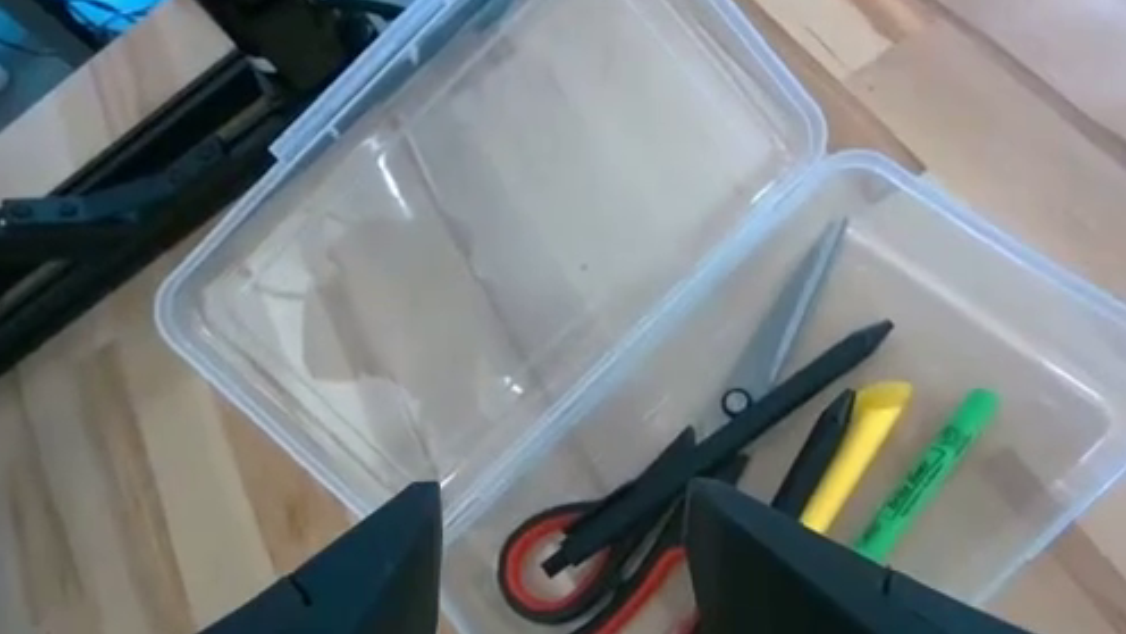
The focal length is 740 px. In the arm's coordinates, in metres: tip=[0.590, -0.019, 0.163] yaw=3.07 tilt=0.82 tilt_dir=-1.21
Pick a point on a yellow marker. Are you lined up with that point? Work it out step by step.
Yellow marker: at (843, 453)
Where the gripper would land if it went straight down: (737, 610)
Offset right in the image ≈ 0.040 m
Offset up in the image ≈ 0.048 m
Image right, in the arm's axes = (cos(yaw), sin(yaw)) = (cos(3.07), sin(3.07)) = (-0.997, 0.072)
Image up, in the arm's axes = (-sin(yaw), cos(yaw)) = (-0.072, -0.997)
Move = offset right · image right + offset up · image up = 0.040 · (-0.997, 0.072) + 0.048 · (-0.072, -0.997) = (-0.043, -0.045) m
Target = tip + move = (0.590, -0.019) + (-0.043, -0.045) = (0.547, -0.064) m
Distance to move = √((-0.043)² + (-0.045)²) = 0.062 m
Lined up (within 0.02 m)? 0.062 ≥ 0.02, so no
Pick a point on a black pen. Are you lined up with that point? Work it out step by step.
Black pen: at (763, 421)
Where the gripper would land if it went straight down: (737, 610)
Offset right in the image ≈ 0.017 m
Offset up in the image ≈ 0.061 m
Image right, in the arm's axes = (cos(yaw), sin(yaw)) = (cos(3.07), sin(3.07)) = (-0.997, 0.072)
Image up, in the arm's axes = (-sin(yaw), cos(yaw)) = (-0.072, -0.997)
Move = offset right · image right + offset up · image up = 0.017 · (-0.997, 0.072) + 0.061 · (-0.072, -0.997) = (-0.021, -0.060) m
Target = tip + move = (0.590, -0.019) + (-0.021, -0.060) = (0.569, -0.079) m
Distance to move = √((-0.021)² + (-0.060)²) = 0.064 m
Lined up (within 0.02 m)? 0.064 ≥ 0.02, so no
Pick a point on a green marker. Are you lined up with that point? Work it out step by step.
Green marker: at (922, 464)
Where the gripper would land if it went straight down: (737, 610)
Offset right in the image ≈ 0.063 m
Offset up in the image ≈ 0.043 m
Image right, in the arm's axes = (cos(yaw), sin(yaw)) = (cos(3.07), sin(3.07)) = (-0.997, 0.072)
Image up, in the arm's axes = (-sin(yaw), cos(yaw)) = (-0.072, -0.997)
Move = offset right · image right + offset up · image up = 0.063 · (-0.997, 0.072) + 0.043 · (-0.072, -0.997) = (-0.066, -0.038) m
Target = tip + move = (0.590, -0.019) + (-0.066, -0.038) = (0.524, -0.057) m
Distance to move = √((-0.066)² + (-0.038)²) = 0.076 m
Lined up (within 0.02 m)? 0.076 ≥ 0.02, so no
